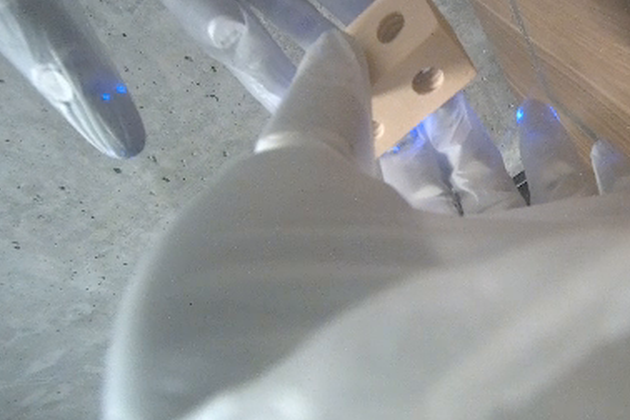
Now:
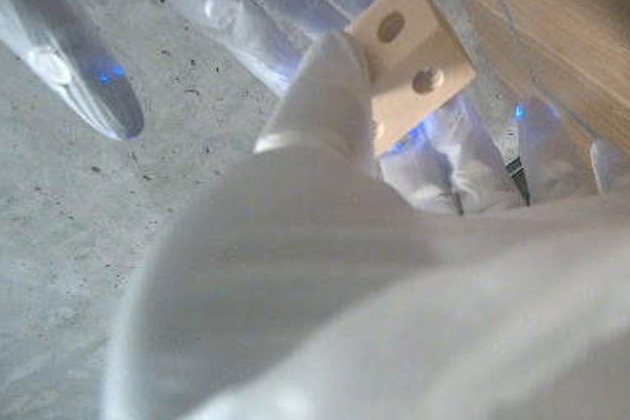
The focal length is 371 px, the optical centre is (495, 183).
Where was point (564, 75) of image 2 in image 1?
[578, 90]
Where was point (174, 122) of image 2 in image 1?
[193, 126]
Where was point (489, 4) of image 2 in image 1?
[504, 16]
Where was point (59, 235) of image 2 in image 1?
[80, 234]
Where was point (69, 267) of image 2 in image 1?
[88, 265]
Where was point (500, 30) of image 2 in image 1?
[514, 42]
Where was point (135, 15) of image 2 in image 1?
[161, 23]
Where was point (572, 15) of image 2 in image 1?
[588, 33]
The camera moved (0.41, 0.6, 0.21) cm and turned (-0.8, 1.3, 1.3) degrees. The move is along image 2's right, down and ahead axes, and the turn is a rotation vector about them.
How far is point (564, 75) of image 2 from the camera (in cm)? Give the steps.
Same point in image 1: (578, 90)
Lens distortion: small, but non-square pixels can throw off triangulation
Depth ≈ 37.3 cm
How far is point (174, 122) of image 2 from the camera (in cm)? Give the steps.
Same point in image 1: (193, 126)
Lens distortion: small
Without the rotation = (193, 126) rotated by (0.8, -1.3, -1.3) degrees = (177, 127)
Parallax in y = 127 − 122 = 5 px, too small to triangulate
Depth ≈ 54.5 cm
